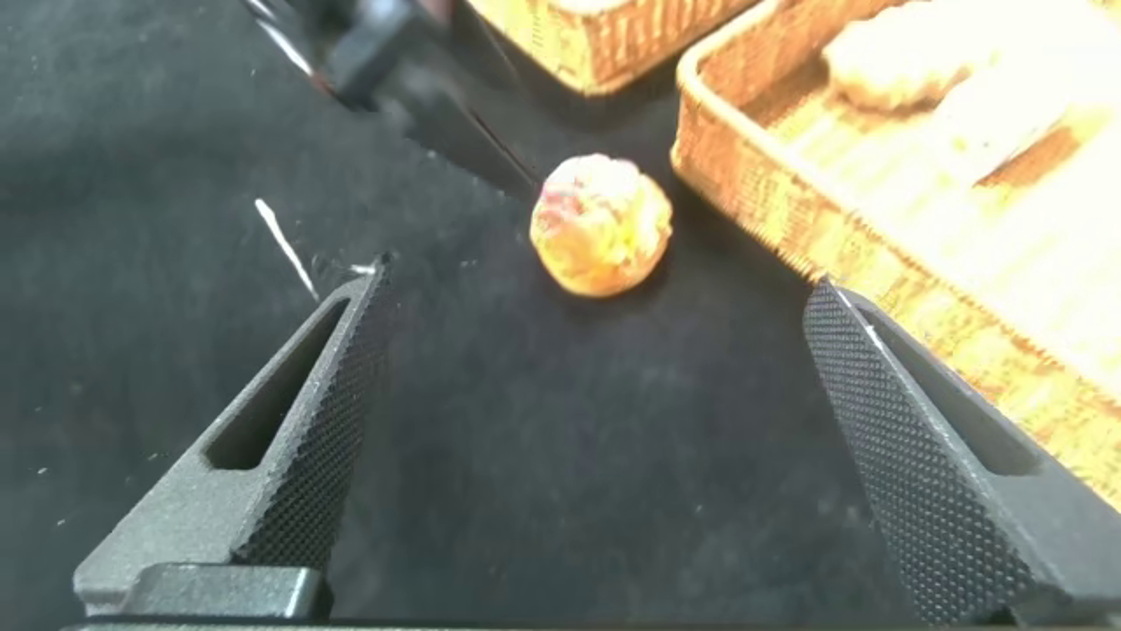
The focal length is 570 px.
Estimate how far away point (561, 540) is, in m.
0.268
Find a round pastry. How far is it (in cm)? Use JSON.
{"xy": [601, 225], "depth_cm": 29.9}
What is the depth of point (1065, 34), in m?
0.368
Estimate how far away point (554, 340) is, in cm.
31.9
